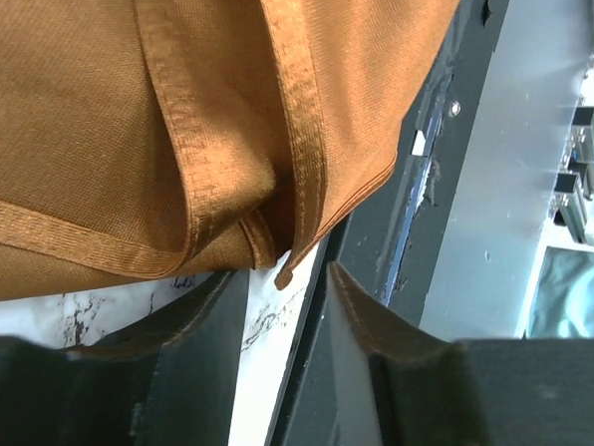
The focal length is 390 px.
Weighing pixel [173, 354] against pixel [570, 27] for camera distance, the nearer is pixel [173, 354].
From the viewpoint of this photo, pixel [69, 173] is 9.1 centimeters away.
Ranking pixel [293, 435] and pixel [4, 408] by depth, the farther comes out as pixel [293, 435].
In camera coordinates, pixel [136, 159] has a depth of 10.1 centimeters.
